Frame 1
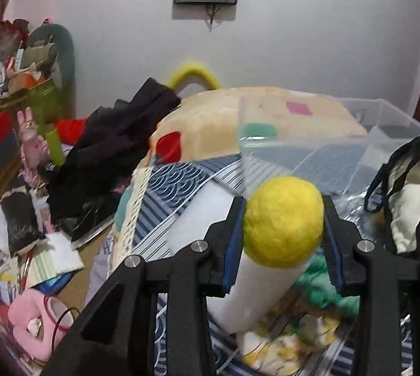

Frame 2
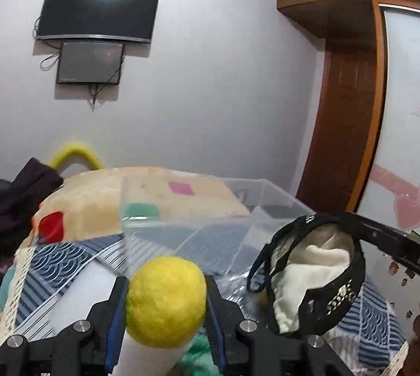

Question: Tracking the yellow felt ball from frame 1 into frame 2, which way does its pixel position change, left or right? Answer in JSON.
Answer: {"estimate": "left"}

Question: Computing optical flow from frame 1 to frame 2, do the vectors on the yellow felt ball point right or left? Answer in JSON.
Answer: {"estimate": "left"}

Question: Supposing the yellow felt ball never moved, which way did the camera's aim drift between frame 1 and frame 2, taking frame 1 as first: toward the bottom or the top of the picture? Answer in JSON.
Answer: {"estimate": "the top"}

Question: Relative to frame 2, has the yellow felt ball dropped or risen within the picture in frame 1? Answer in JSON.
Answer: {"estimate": "risen"}

